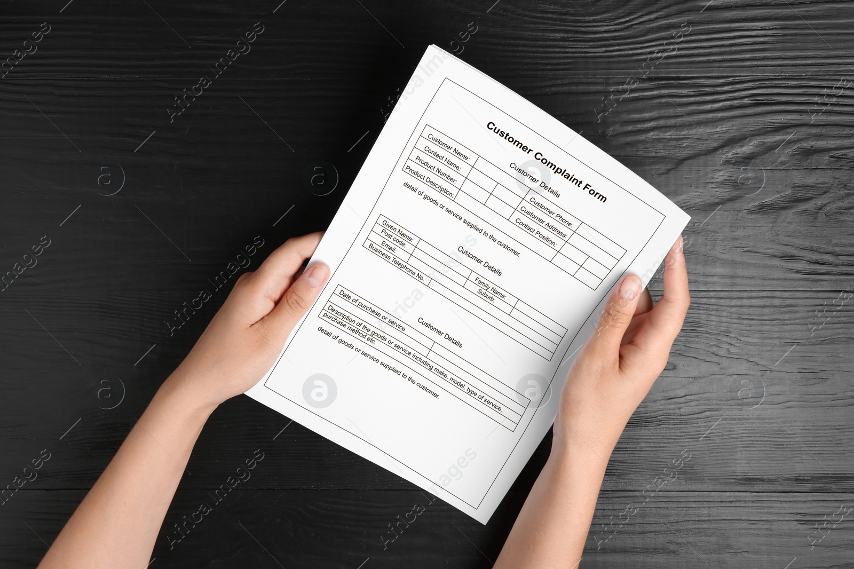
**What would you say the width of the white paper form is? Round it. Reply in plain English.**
It measures about 21 centimetres.

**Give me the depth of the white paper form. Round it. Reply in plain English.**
Estimated at 42 centimetres.

